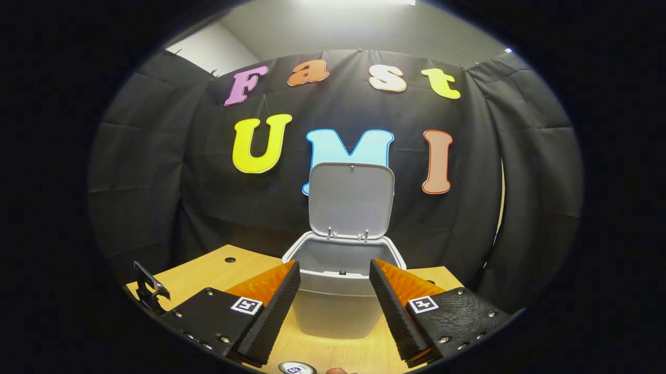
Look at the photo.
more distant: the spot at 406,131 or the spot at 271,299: The spot at 406,131
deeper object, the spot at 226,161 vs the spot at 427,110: The spot at 226,161
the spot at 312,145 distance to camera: 61.1 cm
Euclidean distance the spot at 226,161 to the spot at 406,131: 81.4 cm
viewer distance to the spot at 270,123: 63.5 cm
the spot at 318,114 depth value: 61.5 cm
